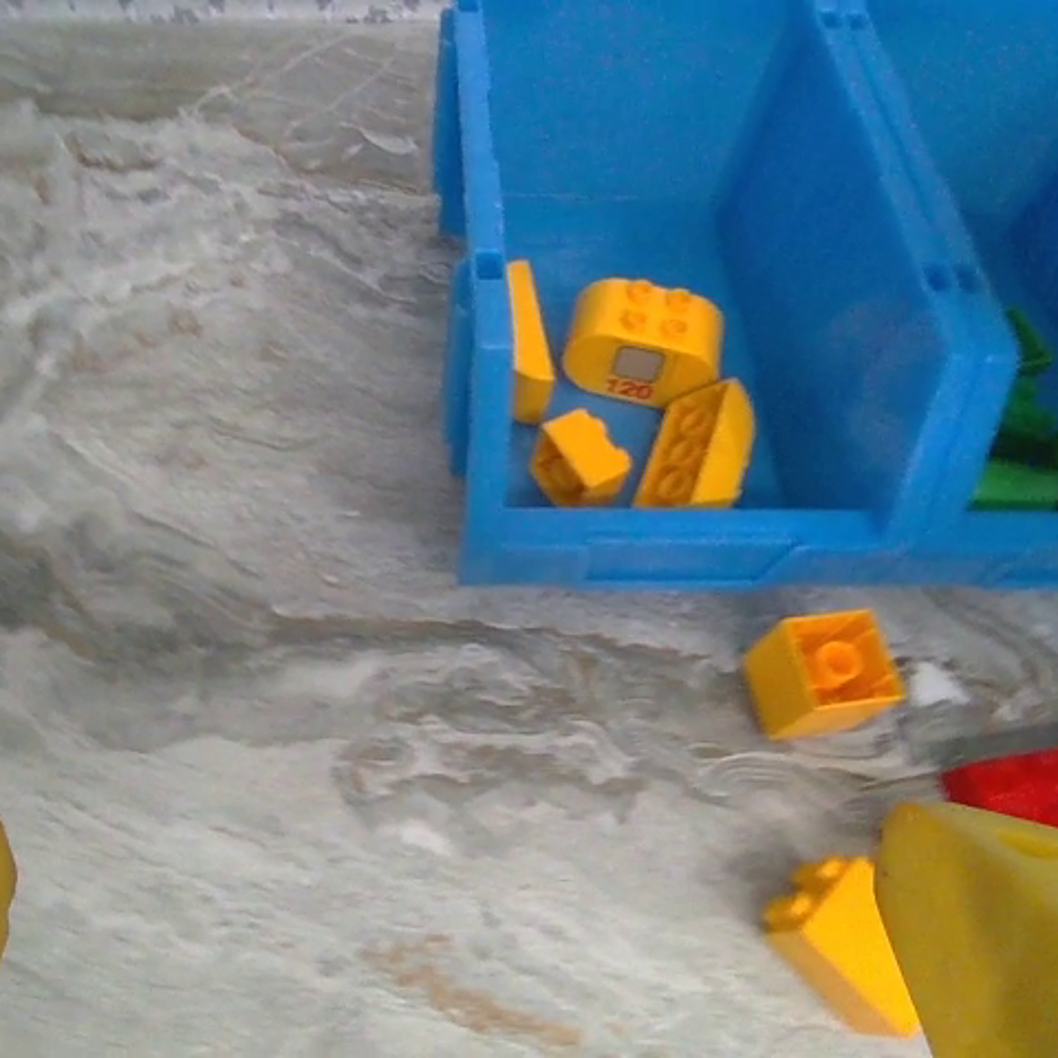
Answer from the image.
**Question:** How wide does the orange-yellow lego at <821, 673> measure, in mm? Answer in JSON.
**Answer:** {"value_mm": 47}

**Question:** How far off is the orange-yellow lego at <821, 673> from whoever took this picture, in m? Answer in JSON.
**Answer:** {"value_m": 0.284}

